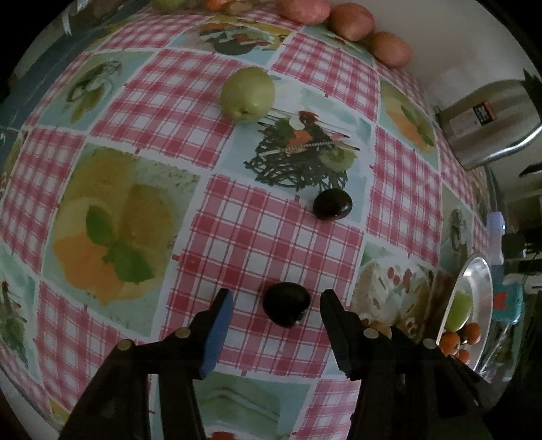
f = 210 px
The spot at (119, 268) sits 0.108 m from the camera.
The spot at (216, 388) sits 0.115 m from the camera.
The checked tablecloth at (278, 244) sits 0.139 m from the camera.
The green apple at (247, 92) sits 0.111 m from the camera.
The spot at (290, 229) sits 0.142 m from the camera.
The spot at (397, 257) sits 0.166 m from the camera.
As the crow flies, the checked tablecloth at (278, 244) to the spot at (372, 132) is 0.154 m.
